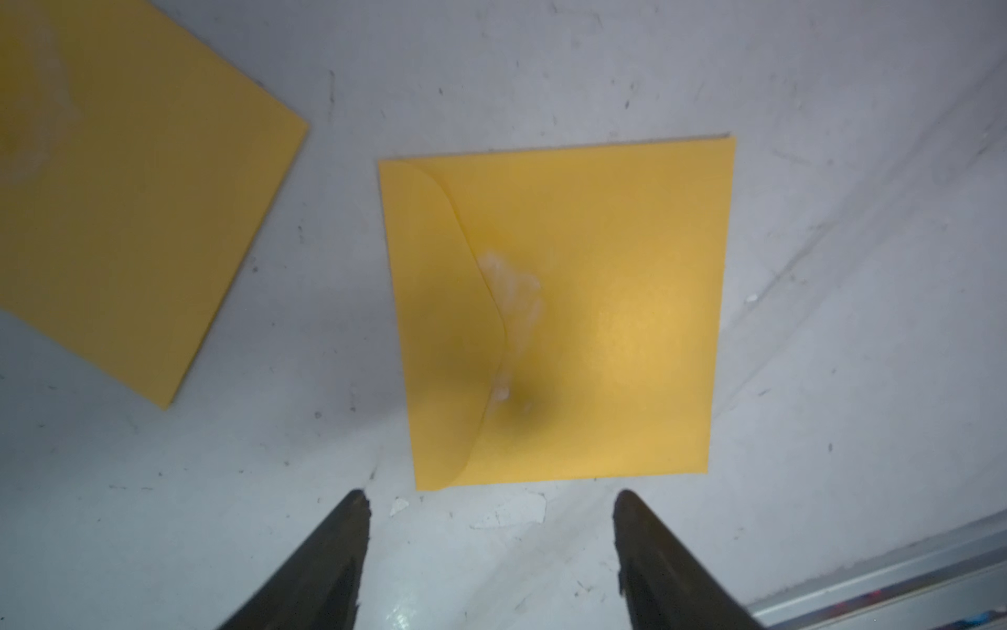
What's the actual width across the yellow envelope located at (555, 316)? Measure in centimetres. Just about 11.0 cm.
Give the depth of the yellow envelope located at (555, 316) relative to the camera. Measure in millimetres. Somewhere near 121 mm.
